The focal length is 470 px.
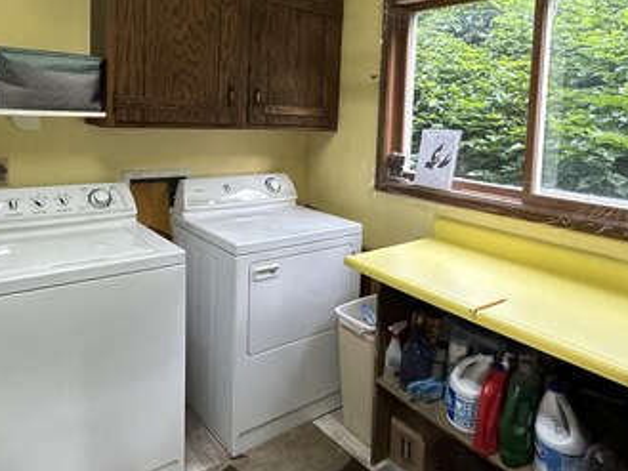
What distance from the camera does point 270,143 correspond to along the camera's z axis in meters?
2.78

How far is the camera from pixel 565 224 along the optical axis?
5.70ft

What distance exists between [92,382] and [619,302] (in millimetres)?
1746

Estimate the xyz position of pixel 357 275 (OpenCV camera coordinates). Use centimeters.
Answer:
(23, 17, 239)

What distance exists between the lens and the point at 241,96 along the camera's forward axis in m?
2.25

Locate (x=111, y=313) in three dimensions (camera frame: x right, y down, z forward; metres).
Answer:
(-0.67, 0.24, 1.72)

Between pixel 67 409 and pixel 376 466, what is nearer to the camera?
pixel 67 409

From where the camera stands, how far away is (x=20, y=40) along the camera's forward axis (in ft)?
6.42

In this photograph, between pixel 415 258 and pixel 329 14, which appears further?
pixel 329 14

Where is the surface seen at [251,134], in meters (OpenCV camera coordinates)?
(-0.35, -0.60, 2.69)

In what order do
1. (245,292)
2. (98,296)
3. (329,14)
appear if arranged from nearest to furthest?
(98,296)
(245,292)
(329,14)

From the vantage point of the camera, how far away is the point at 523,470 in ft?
5.20

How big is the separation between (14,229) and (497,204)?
1.95m

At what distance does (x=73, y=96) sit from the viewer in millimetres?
1881

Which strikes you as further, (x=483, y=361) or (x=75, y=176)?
(x=75, y=176)

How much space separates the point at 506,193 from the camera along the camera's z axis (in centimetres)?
200

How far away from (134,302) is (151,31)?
1111 mm

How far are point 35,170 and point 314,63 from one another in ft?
4.60

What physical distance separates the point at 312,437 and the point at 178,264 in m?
1.03

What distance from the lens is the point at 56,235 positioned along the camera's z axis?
6.63ft

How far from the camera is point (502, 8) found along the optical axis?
74.0 inches

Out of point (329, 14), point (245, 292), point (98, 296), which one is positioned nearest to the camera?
point (98, 296)

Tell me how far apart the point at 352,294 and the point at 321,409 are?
1.80 feet
